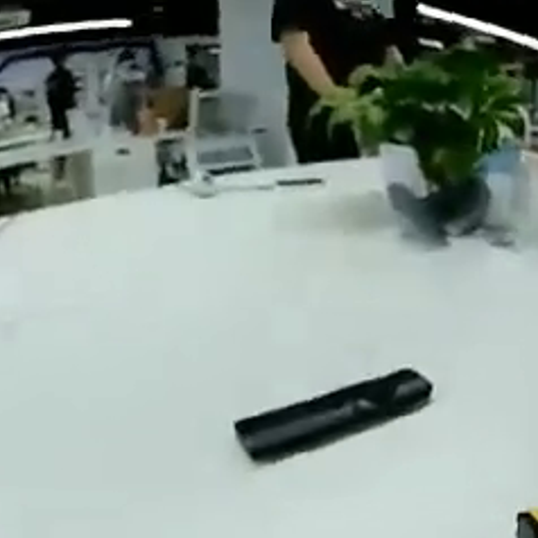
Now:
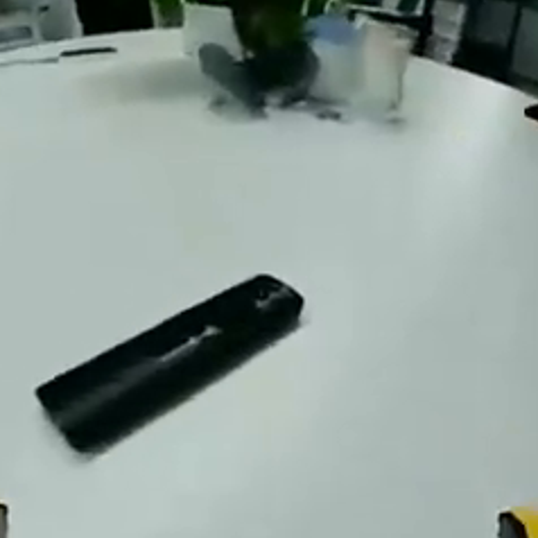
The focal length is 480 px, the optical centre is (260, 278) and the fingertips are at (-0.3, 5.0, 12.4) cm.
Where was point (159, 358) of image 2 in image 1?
[321, 416]
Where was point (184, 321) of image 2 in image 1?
[343, 394]
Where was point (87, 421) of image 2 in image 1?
[268, 447]
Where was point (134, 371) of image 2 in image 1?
[302, 422]
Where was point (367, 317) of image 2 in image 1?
[484, 404]
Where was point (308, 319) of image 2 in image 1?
[436, 400]
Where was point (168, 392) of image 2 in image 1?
[327, 435]
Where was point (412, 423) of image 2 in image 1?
[495, 478]
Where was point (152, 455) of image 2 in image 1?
[305, 474]
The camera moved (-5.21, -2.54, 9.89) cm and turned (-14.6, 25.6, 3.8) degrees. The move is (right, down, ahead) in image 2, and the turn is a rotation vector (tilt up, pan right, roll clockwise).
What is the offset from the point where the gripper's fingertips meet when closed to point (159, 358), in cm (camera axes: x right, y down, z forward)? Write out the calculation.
Same point in image 1: (321, 416)
Lens distortion: small
Without the rotation = (321, 416) rotated by (14.6, -25.6, -3.8) degrees = (107, 294)
Parallax in y = 294 - 358 = -64 px
Pixels from centre = 294 - 278 = 16 px
Depth = (focal length * move down - pixels from centre * move ahead) / parallax = (480 * (-2.54) - 16 * 9.89) / (-64) = (-1219.2 - 158.24) / (-64) = -1377.44 / (-64) = 21.5 cm
Right of the camera ≈ -4.7 cm
Down from the camera ≈ 3.7 cm
From the fingertips = (right, down, depth) - fingertips = (-4.7, 3.7, 21.5) - (-0.3, 5.0, 12.4) = (-4.4, -1.3, 9.1) cm
Is that point where the fingertips would close? no
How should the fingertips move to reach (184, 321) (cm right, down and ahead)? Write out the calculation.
Same point in image 1: (343, 394)
Lens distortion: too large to triangulate
Depth by eye ≈ 23.9 cm
Right of the camera = (x - centre x) * depth / focal length = (184 - 260) * 23.9 / 480 = -3.8 cm
Down from the camera = (y - centre y) * depth / focal length = (321 - 278) * 23.9 / 480 = 2.1 cm
From the fingertips = (right, down, depth) - fingertips = (-3.8, 2.1, 23.9) - (-0.3, 5.0, 12.4) = (-3.5, -2.9, 11.5) cm
Is that point where the fingertips would close? no
